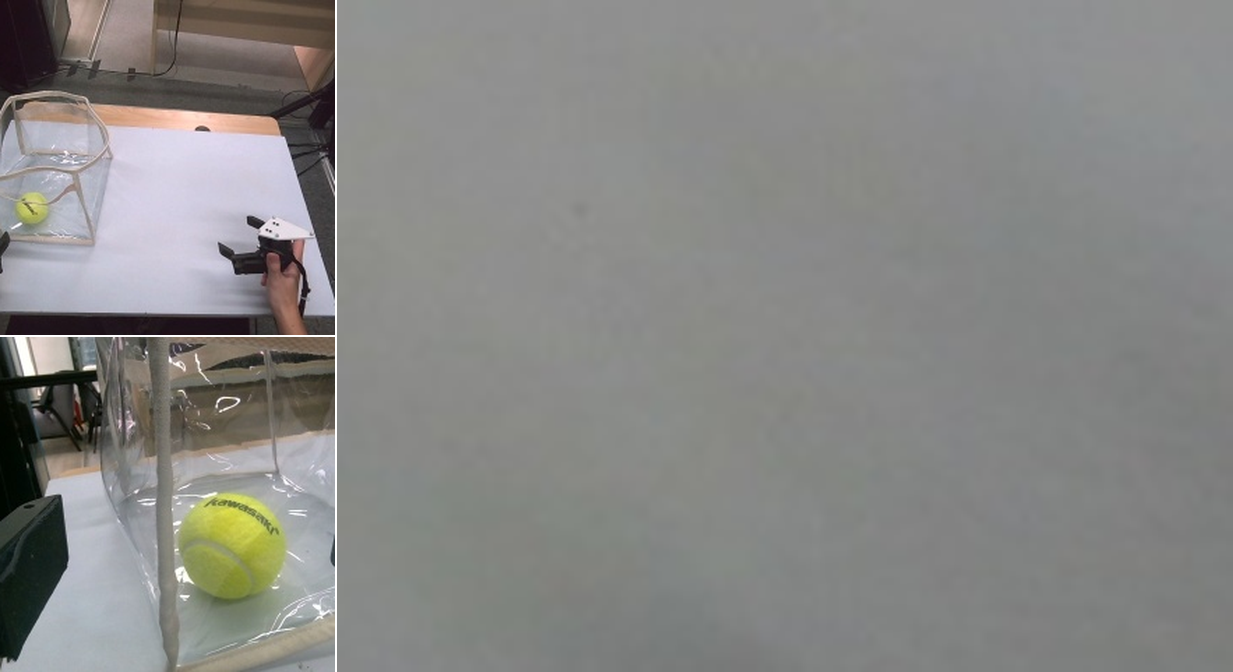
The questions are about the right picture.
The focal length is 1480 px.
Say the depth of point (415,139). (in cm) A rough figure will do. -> 20 cm
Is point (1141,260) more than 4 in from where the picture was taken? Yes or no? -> yes
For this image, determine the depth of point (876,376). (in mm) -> 180 mm
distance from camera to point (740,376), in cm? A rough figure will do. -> 18 cm
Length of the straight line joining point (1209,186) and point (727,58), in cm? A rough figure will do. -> 7 cm
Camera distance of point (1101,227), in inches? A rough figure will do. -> 8 in
